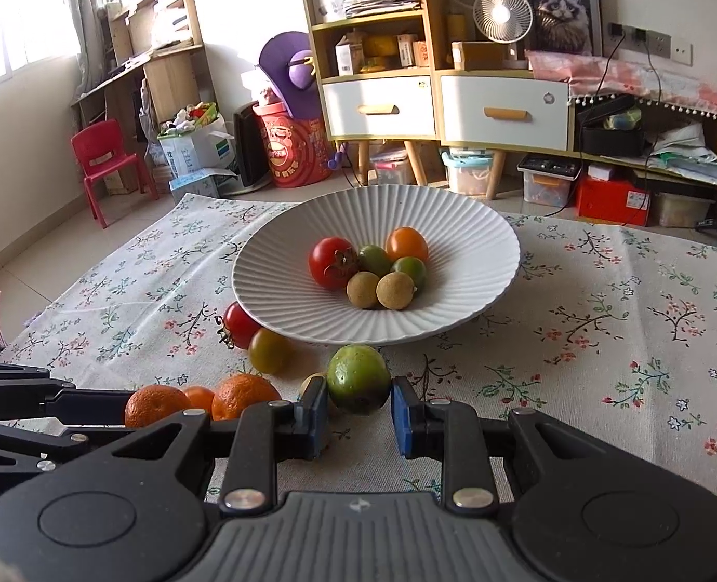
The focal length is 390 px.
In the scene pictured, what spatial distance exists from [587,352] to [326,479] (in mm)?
168

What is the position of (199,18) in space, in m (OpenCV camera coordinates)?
(-0.741, -1.281, 1.366)

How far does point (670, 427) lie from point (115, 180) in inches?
98.34

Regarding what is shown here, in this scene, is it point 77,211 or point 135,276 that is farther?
point 77,211

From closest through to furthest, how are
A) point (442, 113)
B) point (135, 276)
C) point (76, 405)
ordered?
1. point (76, 405)
2. point (135, 276)
3. point (442, 113)

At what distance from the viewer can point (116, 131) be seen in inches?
63.53

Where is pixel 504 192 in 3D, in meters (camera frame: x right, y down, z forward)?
(0.459, -0.310, 1.133)

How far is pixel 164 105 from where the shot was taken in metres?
1.468

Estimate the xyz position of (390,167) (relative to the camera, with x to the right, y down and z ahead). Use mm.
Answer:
(106, -405, 1221)

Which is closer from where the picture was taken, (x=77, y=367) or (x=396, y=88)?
(x=77, y=367)

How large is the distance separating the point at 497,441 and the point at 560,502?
0.041m

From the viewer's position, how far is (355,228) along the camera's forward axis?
1.099 ft

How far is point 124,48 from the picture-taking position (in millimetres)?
1688

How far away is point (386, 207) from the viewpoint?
1.122 ft

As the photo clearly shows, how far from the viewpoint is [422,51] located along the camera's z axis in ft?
3.291

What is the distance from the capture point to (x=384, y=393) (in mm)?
142

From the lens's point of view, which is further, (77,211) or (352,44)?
(77,211)

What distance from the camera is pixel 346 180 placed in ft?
4.467

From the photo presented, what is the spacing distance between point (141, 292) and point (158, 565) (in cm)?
37.0

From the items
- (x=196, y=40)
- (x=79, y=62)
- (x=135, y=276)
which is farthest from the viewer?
(x=79, y=62)

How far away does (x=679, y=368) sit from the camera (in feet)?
0.576

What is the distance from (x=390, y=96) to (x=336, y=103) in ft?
0.598

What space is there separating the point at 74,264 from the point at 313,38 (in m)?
1.250
